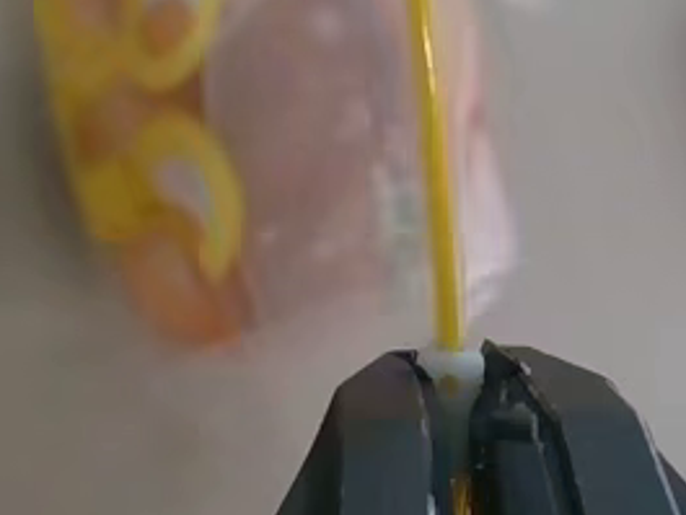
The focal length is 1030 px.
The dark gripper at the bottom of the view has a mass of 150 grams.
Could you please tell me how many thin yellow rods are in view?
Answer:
Just one.
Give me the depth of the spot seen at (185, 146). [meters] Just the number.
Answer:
0.145
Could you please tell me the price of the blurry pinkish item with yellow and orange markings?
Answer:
I'm sorry, but I can't tell its price from the photo.
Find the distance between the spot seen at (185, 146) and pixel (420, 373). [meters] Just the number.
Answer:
0.069
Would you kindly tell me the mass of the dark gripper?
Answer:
150 grams.
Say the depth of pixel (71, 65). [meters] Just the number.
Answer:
0.149
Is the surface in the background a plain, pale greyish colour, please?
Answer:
Yes, it is.
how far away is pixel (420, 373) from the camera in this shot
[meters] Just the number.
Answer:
0.087
